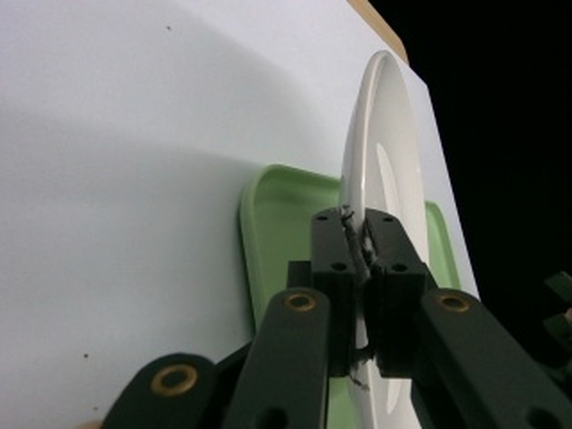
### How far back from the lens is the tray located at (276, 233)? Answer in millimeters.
229 millimeters

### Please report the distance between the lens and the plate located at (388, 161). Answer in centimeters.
24.4 centimeters

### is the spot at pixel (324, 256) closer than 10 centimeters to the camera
yes

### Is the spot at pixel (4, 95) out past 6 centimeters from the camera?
yes

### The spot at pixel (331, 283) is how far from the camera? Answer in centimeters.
7.9 centimeters

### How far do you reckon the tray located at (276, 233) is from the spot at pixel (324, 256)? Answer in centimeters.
14.4 centimeters

